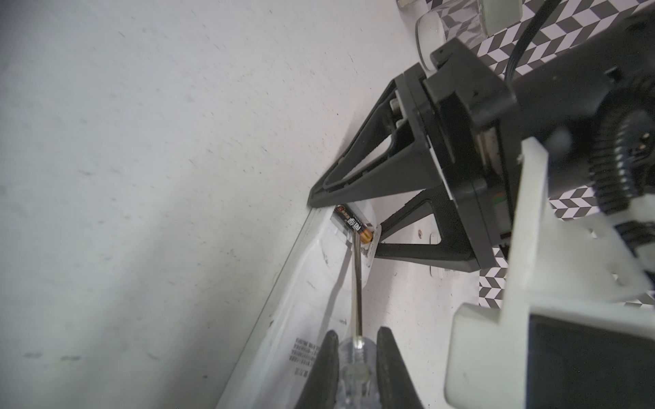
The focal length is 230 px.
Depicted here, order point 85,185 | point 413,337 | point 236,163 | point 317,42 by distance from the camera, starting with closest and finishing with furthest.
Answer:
1. point 85,185
2. point 236,163
3. point 317,42
4. point 413,337

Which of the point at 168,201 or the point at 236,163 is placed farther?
the point at 236,163

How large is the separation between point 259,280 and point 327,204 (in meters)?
0.050

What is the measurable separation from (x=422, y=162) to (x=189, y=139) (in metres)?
0.093

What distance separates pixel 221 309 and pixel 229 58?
0.349 ft

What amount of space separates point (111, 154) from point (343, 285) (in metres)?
0.113

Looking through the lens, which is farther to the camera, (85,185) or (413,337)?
(413,337)

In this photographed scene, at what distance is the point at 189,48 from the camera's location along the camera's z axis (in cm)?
9.3

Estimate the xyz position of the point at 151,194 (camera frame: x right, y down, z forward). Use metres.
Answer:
(-0.070, -0.007, 0.080)

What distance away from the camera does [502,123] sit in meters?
0.070

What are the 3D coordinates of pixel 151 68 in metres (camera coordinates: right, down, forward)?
(-0.072, -0.050, 0.083)

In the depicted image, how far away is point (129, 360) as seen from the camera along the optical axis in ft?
0.240

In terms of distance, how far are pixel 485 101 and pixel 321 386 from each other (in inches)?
3.55

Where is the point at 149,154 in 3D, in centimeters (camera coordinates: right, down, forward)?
(-7.1, -2.0, 8.1)

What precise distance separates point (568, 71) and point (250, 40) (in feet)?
0.450

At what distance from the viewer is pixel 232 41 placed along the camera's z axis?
0.354 ft

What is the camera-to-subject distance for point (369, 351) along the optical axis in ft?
0.271

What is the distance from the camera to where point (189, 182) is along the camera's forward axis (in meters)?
0.089

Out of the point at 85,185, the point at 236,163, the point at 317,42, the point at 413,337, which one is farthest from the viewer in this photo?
the point at 413,337

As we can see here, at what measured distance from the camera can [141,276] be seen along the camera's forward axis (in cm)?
7.7

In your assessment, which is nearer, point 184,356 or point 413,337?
point 184,356

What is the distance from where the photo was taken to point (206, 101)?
3.80 inches

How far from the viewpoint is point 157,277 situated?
0.080 meters
